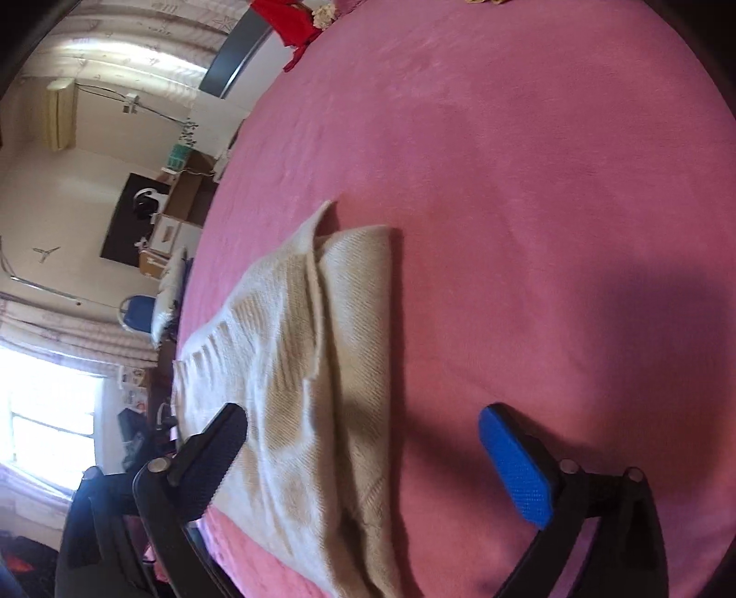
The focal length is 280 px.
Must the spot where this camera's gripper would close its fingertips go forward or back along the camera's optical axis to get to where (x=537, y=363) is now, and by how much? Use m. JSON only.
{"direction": "back", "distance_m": 0.045}

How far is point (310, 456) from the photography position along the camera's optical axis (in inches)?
4.92

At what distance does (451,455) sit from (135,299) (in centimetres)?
201.1

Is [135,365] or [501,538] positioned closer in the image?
[501,538]

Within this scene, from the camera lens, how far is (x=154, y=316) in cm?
124.9

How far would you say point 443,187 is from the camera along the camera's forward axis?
12.8 cm

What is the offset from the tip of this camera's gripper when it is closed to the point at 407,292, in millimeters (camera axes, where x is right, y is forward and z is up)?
(22, 6, 48)

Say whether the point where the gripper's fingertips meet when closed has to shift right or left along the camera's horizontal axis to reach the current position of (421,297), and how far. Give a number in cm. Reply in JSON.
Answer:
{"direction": "right", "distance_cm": 2.8}

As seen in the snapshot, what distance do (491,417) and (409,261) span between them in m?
0.084

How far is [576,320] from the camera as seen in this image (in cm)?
7.4

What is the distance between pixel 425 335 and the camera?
0.123 m

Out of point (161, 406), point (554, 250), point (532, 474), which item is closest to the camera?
point (532, 474)

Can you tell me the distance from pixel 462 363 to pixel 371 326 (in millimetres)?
48

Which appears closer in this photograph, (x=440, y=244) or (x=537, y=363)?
(x=537, y=363)

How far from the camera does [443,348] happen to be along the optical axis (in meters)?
0.116

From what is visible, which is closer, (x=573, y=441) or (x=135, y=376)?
(x=573, y=441)

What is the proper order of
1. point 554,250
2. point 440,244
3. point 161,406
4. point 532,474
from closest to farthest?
point 532,474
point 554,250
point 440,244
point 161,406

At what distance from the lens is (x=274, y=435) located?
0.146 metres

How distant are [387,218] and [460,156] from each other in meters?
0.056

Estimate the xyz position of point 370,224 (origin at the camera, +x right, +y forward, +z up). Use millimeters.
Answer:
(7, 165, 56)

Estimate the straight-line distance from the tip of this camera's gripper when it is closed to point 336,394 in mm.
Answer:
16

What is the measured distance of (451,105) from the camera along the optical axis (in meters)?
0.128

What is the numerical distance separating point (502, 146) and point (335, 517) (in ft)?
0.644

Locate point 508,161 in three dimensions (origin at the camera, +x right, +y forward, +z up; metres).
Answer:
(0.067, 0.100, 0.070)

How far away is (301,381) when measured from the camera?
0.152m

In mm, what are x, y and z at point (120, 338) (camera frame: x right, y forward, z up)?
(-1703, 1462, -153)

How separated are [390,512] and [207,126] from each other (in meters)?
2.377
